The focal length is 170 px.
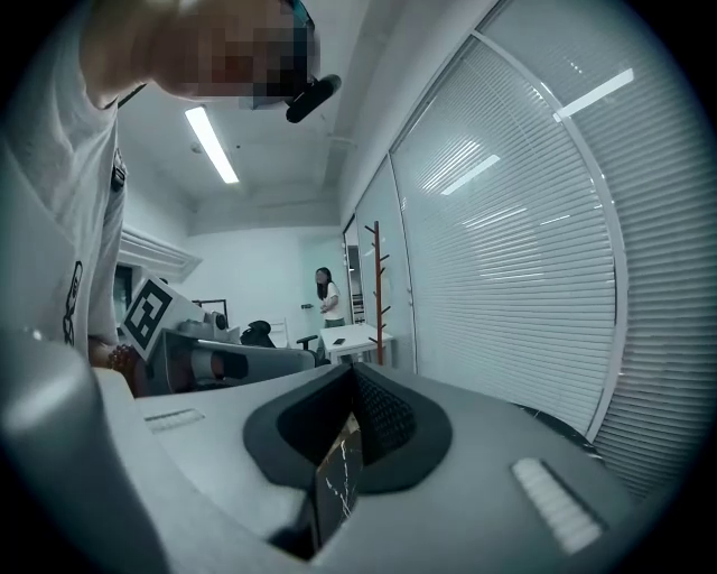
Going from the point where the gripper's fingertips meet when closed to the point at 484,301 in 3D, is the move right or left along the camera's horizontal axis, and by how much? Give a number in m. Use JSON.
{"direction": "right", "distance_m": 0.566}

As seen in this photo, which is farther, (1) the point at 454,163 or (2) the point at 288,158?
(2) the point at 288,158

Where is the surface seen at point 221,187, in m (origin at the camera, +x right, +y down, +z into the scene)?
(-2.573, -1.820, 2.418)

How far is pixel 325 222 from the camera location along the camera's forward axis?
10.305 feet

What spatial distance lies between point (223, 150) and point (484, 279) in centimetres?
251.6

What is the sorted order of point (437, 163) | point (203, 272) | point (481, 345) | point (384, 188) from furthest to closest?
1. point (203, 272)
2. point (384, 188)
3. point (437, 163)
4. point (481, 345)

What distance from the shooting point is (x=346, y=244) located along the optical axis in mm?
3184

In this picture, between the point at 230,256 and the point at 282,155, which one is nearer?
the point at 282,155

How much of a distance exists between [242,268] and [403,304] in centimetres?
288.2

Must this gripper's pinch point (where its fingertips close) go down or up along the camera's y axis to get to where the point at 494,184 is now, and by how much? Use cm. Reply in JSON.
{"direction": "up", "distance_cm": 46.2}

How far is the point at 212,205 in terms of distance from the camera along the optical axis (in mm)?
2593

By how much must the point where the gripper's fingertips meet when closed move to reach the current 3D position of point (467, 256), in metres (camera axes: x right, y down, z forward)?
(0.526, -0.186, 0.607)

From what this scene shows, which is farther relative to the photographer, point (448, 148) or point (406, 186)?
point (406, 186)

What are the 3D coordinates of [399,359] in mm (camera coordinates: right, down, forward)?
(360, 651, 1375)

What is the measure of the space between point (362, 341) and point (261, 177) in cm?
320.2

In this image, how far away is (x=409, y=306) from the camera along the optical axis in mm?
1203

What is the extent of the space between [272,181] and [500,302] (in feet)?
12.015

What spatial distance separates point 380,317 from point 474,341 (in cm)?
63.8

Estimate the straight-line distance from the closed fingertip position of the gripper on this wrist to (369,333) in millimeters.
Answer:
1644

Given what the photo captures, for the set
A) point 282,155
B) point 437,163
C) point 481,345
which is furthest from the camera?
point 282,155

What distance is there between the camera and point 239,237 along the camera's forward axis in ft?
8.964

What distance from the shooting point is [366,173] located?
1.703m

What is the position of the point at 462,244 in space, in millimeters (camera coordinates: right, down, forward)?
(508, -192, 739)

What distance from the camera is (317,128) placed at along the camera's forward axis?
1.709 meters

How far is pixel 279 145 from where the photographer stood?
191.6cm

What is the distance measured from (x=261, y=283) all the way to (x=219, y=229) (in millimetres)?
1408

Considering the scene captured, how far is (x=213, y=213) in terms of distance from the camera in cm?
260.3
